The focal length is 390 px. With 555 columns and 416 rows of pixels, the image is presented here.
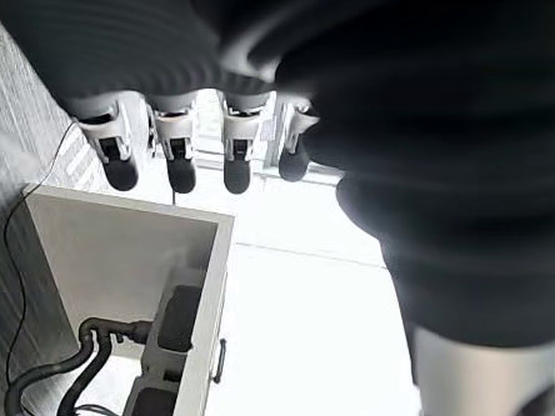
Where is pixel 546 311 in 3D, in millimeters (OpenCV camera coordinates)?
(62, 24, 96)

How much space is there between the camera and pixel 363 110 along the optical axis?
8.1 cm

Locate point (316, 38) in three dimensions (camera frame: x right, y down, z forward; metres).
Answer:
(0.007, -0.033, 0.077)

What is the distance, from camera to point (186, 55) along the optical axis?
9.2cm

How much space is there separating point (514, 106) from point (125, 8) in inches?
3.01

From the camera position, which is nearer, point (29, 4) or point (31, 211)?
point (29, 4)

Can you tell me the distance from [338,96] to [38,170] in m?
1.379

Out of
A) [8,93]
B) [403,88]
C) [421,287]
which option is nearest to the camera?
[403,88]

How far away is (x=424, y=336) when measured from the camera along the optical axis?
12.0cm

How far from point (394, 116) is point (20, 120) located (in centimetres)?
129.0

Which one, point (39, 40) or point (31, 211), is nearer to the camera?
point (39, 40)

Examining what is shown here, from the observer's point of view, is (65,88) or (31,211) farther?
(31,211)

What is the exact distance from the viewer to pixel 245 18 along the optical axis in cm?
7.6

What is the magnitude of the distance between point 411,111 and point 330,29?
0.022 metres

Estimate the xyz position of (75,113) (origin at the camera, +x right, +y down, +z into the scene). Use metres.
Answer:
(-0.076, -0.036, 0.143)

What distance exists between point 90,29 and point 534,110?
0.293 feet

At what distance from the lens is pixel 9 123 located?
104.1cm

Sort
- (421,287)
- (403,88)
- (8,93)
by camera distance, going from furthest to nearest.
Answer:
(8,93)
(421,287)
(403,88)

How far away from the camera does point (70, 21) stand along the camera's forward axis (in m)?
0.084

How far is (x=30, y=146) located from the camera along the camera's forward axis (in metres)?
1.155

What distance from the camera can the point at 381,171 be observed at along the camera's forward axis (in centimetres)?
8.5

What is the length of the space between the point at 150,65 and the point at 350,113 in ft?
0.166

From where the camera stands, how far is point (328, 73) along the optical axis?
79 mm
